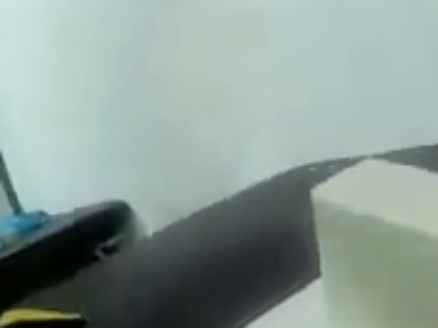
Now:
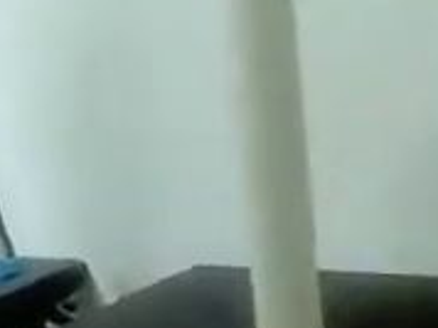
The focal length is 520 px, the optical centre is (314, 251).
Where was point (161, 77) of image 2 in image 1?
out of view
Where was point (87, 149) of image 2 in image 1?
[143, 66]
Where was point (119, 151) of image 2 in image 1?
[190, 59]
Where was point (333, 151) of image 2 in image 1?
out of view
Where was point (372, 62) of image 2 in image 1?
out of view
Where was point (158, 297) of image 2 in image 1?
[276, 188]
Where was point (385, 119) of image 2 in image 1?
out of view
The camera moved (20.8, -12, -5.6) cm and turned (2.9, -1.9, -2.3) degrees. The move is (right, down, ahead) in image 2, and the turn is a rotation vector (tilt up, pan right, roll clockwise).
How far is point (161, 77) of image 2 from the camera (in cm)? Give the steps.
In image 1: out of view, so can't triangulate
Estimated depth ≈ 77.5 cm
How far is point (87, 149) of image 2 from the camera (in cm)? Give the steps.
In image 1: (143, 66)
Lens distortion: too large to triangulate
Estimated depth ≈ 110.0 cm
